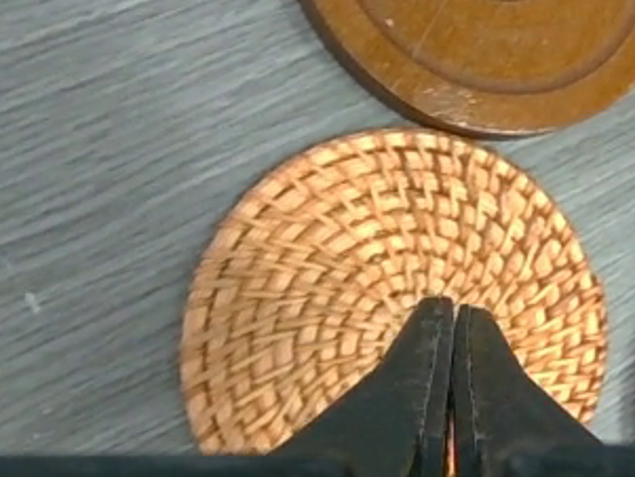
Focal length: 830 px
**Question:** Tell me how far into the scene pixel x=557, y=427 sits, measured from the camera.
**Answer:** 0.086 m

**Question:** Tell me how far into the scene pixel x=157, y=184 sits, measured from the camera.
**Answer:** 0.195 m

**Question:** Tell me how far into the scene pixel x=621, y=237 sits, measured from the camera.
**Answer:** 0.218 m

**Question:** Tell me how far into the scene pixel x=325, y=74 sits, measured from the camera.
**Answer:** 0.203 m

**Question:** Tell me how far into the scene pixel x=629, y=391 sits, measured from the camera.
**Answer:** 0.217 m

**Question:** Tell me how far into the scene pixel x=416, y=294 sits, measured from the camera.
**Answer:** 0.201 m

**Question:** Depth of pixel x=536, y=148 from the viewer?
**Answer:** 0.213 m

**Question:** How far from pixel x=325, y=74 is pixel x=157, y=184?
**Answer:** 0.047 m

